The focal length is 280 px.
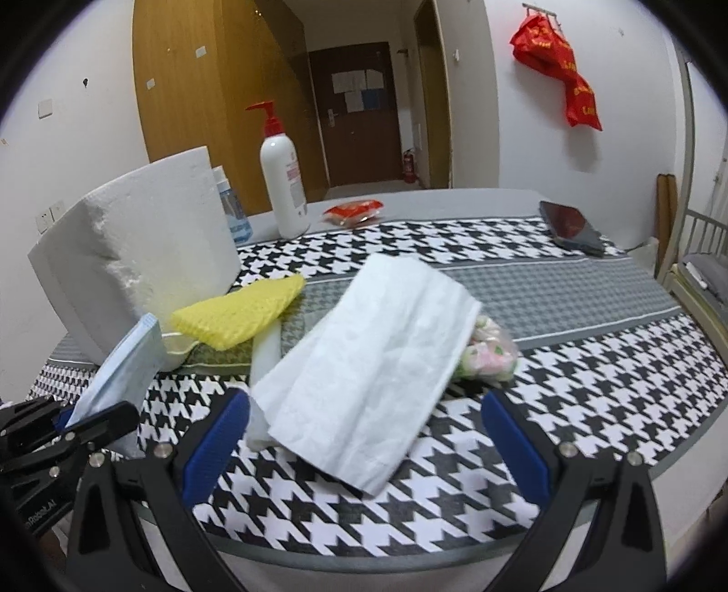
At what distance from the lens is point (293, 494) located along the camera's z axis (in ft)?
0.387

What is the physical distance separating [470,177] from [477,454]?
1.744 m

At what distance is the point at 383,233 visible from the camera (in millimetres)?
344

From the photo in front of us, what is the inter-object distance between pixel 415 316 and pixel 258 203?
1.577 meters

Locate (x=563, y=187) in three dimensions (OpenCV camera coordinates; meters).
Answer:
(1.038, -0.640, 1.076)

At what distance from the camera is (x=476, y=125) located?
1.194 m

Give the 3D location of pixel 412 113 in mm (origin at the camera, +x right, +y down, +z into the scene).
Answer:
(599, -2456, 2822)

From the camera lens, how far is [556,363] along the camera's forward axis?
0.513 feet

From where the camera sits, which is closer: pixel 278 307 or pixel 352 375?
pixel 352 375

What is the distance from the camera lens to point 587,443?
0.353 feet

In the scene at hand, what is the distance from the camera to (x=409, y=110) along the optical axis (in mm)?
2929

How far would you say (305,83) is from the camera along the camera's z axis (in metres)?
2.399

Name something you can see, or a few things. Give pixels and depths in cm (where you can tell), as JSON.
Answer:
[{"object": "white folded tissue", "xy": [378, 364], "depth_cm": 12.3}, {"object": "white foam block", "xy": [137, 255], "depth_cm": 14.9}, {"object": "yellow foam net", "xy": [241, 310]}, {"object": "table", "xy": [592, 292], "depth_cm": 20.5}, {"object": "pump bottle", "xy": [282, 182], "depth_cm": 32.3}]

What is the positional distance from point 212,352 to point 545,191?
1522 mm

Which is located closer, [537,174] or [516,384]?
[516,384]

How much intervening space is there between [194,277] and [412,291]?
0.200 metres

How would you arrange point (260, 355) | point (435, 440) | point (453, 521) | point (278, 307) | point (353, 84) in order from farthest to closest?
1. point (353, 84)
2. point (278, 307)
3. point (260, 355)
4. point (435, 440)
5. point (453, 521)

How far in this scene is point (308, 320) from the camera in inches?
8.98
